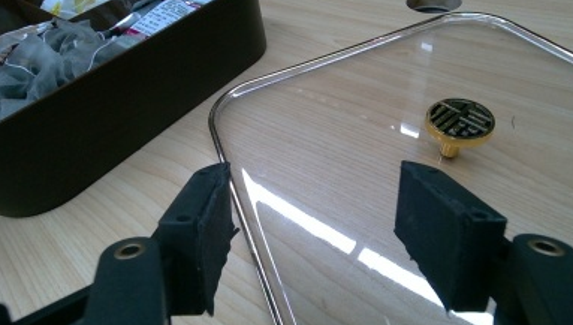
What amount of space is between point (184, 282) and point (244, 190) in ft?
0.410

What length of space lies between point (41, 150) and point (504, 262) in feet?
0.720

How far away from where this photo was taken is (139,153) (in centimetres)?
22.9

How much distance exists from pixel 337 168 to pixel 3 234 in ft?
0.681

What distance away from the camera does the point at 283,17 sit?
0.333 meters

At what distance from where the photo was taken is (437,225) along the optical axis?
0.078 meters

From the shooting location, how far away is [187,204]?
75mm

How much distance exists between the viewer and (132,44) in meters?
0.226

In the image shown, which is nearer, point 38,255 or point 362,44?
point 38,255

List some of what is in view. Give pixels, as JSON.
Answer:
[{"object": "glass lid", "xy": [389, 117]}]

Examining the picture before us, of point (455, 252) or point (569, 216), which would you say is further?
point (569, 216)

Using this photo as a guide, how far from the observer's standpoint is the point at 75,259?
0.586 ft

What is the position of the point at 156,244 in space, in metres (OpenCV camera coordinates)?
(-0.027, 0.017, 0.066)

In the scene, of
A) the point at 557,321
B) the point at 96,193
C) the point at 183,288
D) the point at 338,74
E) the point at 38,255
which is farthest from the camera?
the point at 338,74

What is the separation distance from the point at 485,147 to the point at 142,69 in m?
0.216

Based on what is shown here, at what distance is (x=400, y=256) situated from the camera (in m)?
0.155

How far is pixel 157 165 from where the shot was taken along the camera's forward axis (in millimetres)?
218

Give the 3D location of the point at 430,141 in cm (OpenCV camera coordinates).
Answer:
(8.8, -1.3, 19.9)
